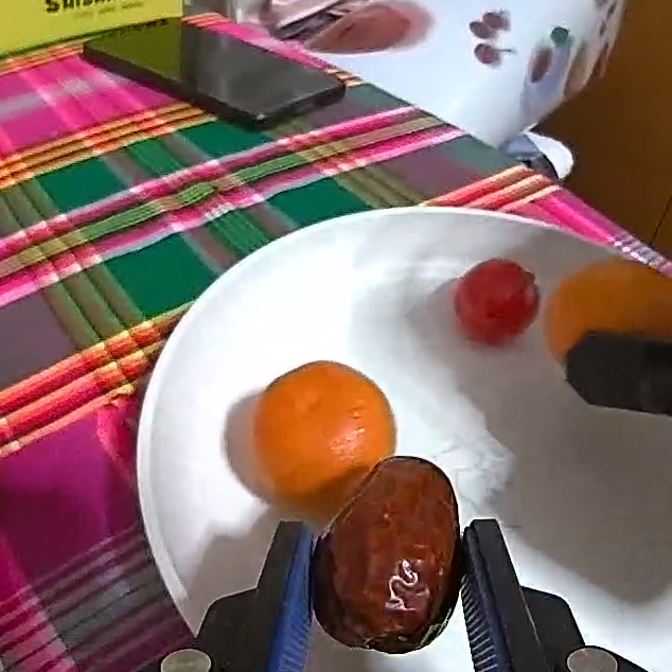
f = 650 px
Operator: If a lamp at the camera lit two equally pale objects, which would get more light, the brown date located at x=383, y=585 or the red tomato located at x=494, y=294?
Robot: The brown date
Operator: If I want to set a napkin beside the brown date on the side away from the red tomato located at x=494, y=294, which side of the brown date is that in the image, right or left?
Robot: Left
Operator: Would moving the red tomato located at x=494, y=294 rightward in the camera view bring it horizontally closer to the brown date?
Robot: No
Operator: Subtracting the camera distance of the brown date from that of the red tomato located at x=494, y=294, is the result positive or negative?
Robot: Positive
